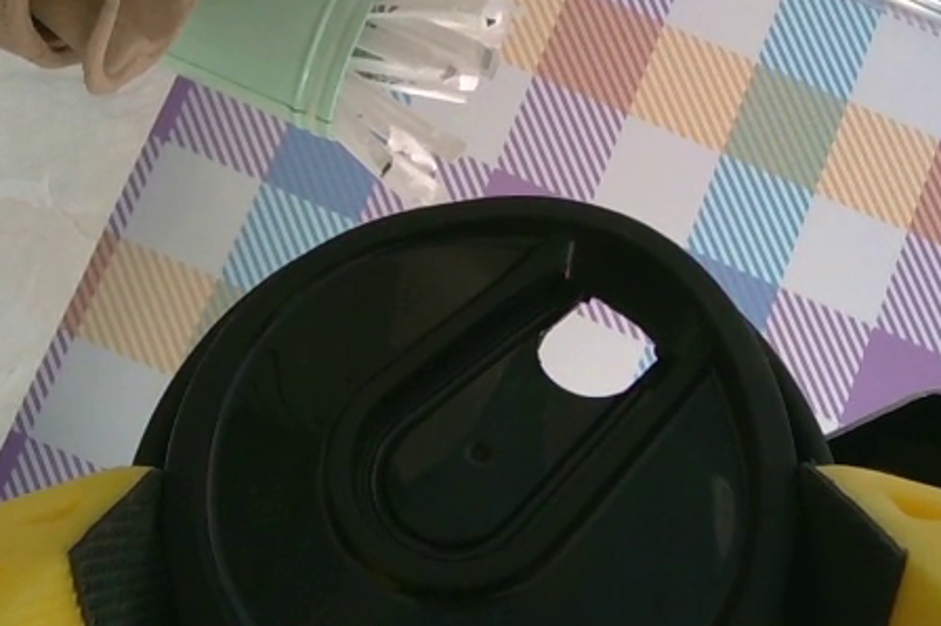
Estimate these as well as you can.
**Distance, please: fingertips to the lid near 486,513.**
Roughly 1 mm.

